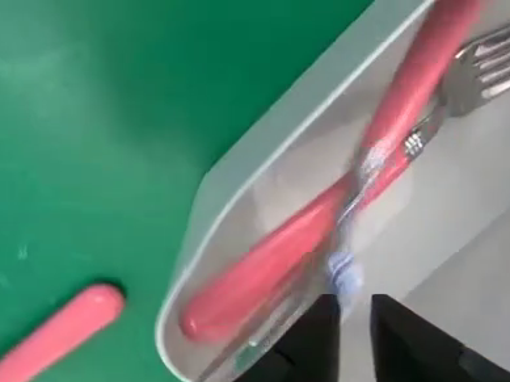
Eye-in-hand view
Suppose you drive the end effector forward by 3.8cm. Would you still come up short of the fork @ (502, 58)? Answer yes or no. Yes.
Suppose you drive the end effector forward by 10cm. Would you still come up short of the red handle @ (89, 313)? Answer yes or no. No.
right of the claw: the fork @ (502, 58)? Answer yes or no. Yes.
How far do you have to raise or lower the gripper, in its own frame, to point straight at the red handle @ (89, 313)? 3.7cm down.
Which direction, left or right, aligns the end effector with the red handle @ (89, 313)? Left.
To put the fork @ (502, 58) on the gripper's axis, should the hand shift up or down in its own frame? Up.
